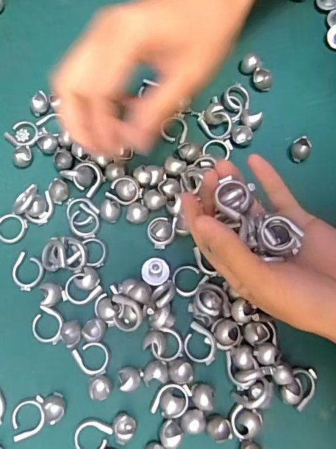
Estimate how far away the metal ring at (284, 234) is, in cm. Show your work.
Edge pixels: (258, 234), (304, 234)
Real size ≈ 2.9 cm
Apparent size = 304 − 258 = 46 px
Focal length ≈ 420 px
Depth = focal length × real size / apparent size = 420 × 2.9 / 46 = 26.5 cm
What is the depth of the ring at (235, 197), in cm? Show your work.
Edge pixels: (233, 178), (233, 220)
Real size ≈ 2.7 cm
Apparent size = 220 − 178 = 42 px
Depth = focal length × real size / apparent size = 420 × 2.7 / 42 = 27.0 cm
